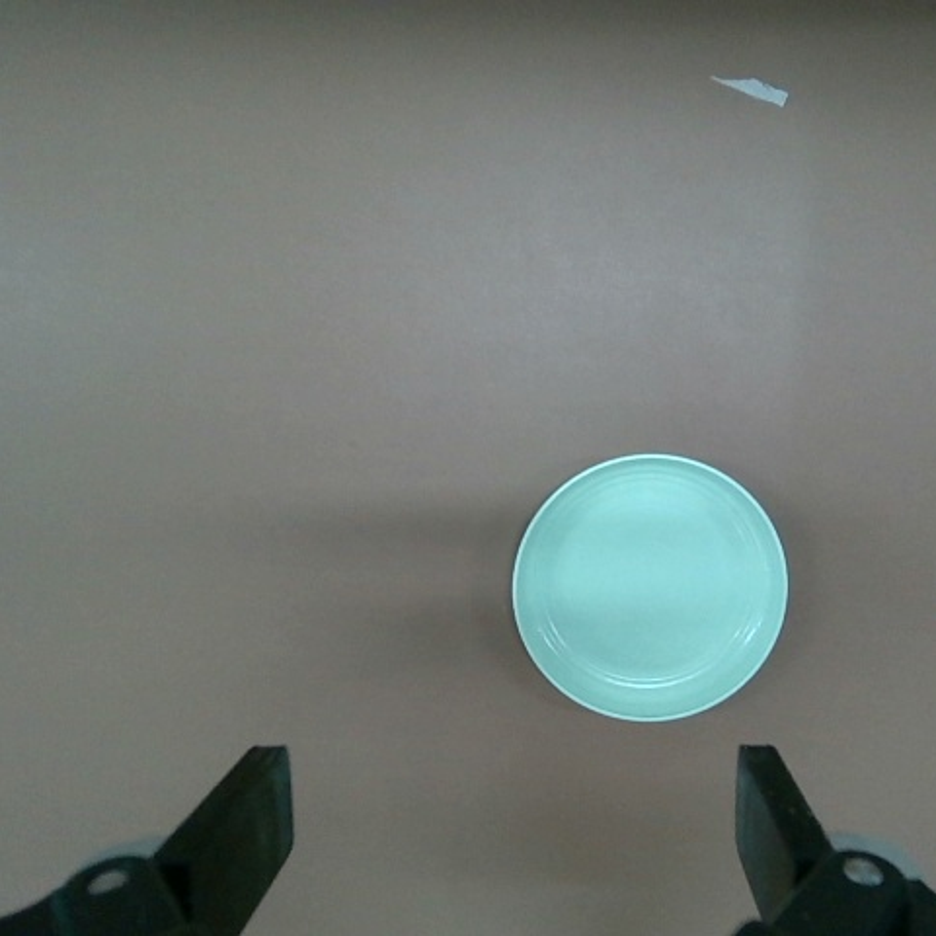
1. What is the forward (approach-axis) distance from the jaw tips to the green plate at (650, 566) in inches? Tell me briefly.
15 inches ahead.
2. Lateral shift needed to align the end effector with the green plate in inches? Tell me briefly.
3 inches to the right, roughly.
